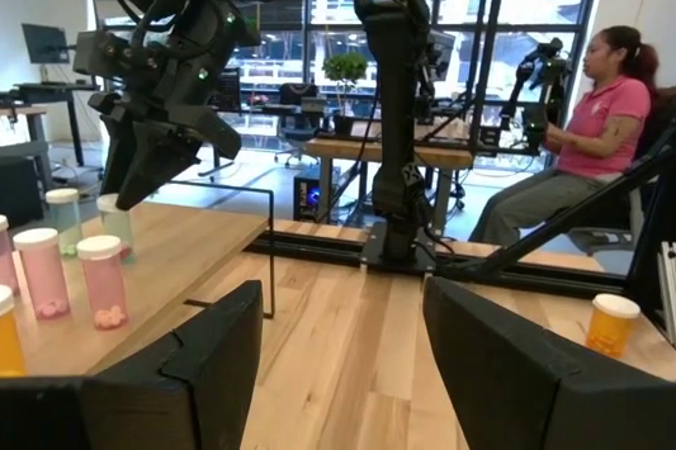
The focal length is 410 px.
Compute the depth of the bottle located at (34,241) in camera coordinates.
About 27.9 centimetres from the camera.
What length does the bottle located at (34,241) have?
Roughly 6.6 centimetres.
